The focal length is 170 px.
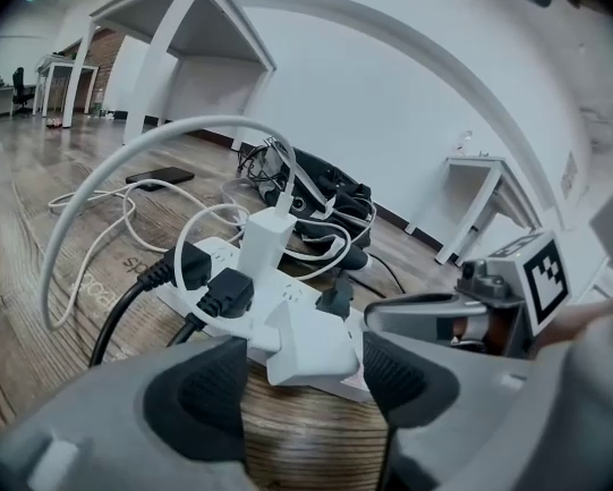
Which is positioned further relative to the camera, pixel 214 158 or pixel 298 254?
pixel 214 158

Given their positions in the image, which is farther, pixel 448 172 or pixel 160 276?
pixel 448 172

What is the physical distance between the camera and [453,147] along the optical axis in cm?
107.4

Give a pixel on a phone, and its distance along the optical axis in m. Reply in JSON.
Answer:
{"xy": [160, 176], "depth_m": 0.316}

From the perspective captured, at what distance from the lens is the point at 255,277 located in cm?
14.5

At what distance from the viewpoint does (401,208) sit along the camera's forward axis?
53.85 inches

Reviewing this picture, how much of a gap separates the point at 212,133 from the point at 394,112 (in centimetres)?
150.8

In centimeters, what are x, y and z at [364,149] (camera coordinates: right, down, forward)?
(44.7, -75.8, 121.1)

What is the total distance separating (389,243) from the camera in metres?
0.716

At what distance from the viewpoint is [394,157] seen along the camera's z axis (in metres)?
1.201

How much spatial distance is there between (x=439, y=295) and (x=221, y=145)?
1678 millimetres

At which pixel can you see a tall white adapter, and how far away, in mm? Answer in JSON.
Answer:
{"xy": [267, 237], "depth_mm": 130}

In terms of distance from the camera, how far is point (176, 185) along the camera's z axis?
33.4 centimetres

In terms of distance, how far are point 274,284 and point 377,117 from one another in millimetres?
1495

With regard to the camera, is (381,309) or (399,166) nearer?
(381,309)

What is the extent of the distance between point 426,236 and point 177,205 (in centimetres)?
179.1

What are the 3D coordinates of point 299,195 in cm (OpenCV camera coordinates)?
(-1.5, -10.8, 36.4)

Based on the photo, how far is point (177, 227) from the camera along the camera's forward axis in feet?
0.719

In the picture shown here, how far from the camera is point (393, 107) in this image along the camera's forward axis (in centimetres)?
103.6

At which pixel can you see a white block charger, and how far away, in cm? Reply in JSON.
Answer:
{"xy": [307, 347], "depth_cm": 8.5}
